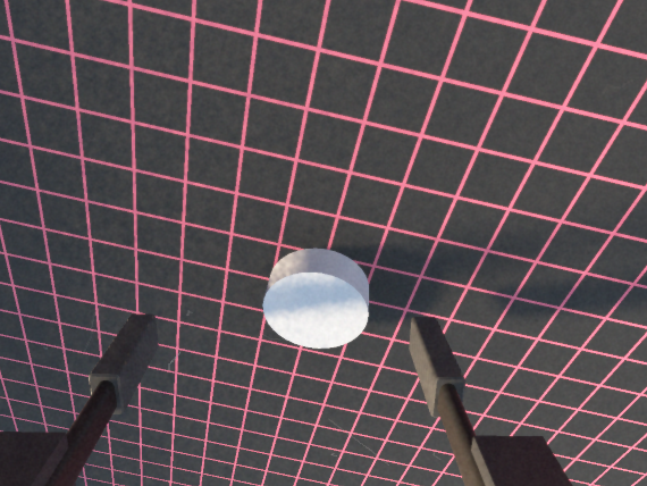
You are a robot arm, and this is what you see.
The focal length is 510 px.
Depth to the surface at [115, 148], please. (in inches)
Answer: Roughly 5.6 inches.
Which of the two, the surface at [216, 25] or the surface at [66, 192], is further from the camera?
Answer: Probably the surface at [66, 192].
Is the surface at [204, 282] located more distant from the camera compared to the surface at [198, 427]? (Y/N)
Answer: N
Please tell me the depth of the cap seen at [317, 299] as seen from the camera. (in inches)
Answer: That's 6.0 inches.
